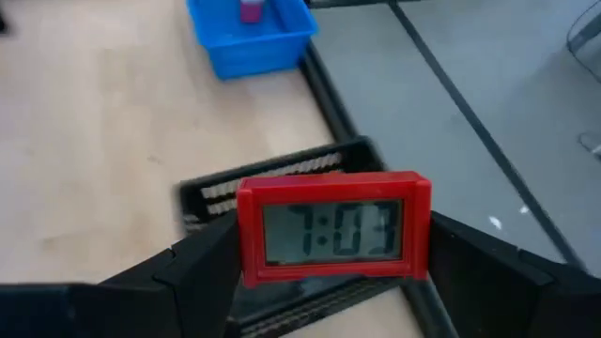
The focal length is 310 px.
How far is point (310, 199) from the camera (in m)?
0.091
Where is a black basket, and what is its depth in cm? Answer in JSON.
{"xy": [276, 308], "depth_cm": 20.3}
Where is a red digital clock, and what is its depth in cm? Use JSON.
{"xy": [331, 223], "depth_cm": 9.3}
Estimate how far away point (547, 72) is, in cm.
166.6
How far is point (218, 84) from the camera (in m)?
0.283
